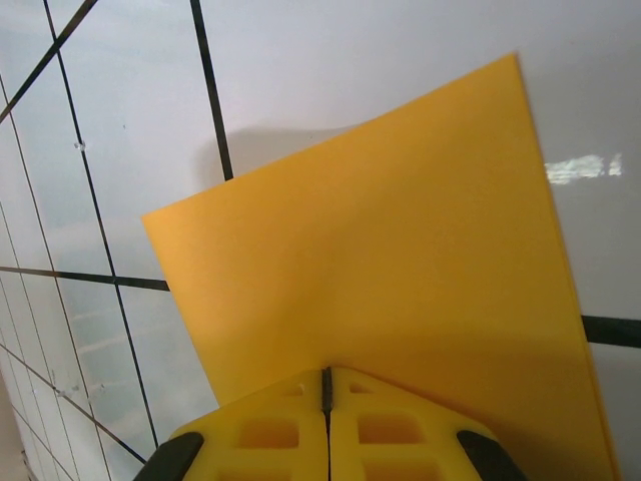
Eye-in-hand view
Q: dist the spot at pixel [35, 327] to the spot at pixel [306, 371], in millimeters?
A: about 326 mm
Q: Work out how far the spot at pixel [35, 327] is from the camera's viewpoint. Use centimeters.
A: about 31.8 cm
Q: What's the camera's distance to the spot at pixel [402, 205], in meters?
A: about 0.068 m
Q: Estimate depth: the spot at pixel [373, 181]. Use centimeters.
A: about 7.0 cm
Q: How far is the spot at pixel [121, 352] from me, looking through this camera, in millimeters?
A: about 191 mm
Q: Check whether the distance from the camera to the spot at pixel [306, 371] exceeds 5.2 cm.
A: yes
